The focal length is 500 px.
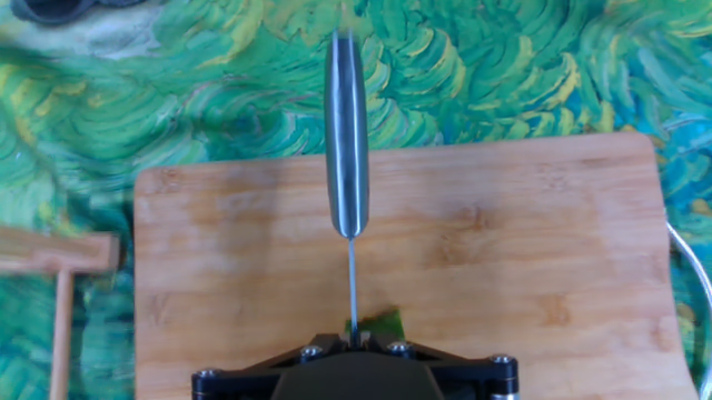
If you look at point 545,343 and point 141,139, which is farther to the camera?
point 141,139

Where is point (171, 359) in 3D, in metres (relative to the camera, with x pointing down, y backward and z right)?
(0.095, -0.314, -0.118)

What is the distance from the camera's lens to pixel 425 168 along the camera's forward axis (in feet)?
1.100

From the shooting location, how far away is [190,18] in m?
0.360

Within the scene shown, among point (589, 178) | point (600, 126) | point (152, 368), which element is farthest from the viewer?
point (600, 126)

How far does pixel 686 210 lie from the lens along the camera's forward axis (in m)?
0.341

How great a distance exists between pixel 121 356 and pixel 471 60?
0.312 metres

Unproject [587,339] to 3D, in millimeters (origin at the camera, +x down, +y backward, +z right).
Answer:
(83, -317, 143)

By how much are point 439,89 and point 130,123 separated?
219 mm

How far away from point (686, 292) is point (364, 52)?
27.4cm

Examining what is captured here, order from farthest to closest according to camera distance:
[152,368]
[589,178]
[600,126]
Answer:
1. [600,126]
2. [589,178]
3. [152,368]

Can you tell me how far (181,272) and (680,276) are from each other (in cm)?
32.6

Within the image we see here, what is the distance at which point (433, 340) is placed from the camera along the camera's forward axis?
317mm

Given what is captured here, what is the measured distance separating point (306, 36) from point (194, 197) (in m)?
0.141

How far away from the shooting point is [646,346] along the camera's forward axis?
1.037ft

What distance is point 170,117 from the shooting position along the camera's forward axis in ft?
1.151

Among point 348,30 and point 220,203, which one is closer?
point 220,203

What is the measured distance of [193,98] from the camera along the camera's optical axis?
0.352m

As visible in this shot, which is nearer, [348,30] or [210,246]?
[210,246]

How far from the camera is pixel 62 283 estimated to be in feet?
1.057

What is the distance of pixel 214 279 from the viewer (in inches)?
12.68

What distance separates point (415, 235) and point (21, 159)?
277 mm

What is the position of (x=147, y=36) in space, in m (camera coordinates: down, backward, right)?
(-0.122, -0.361, -0.152)
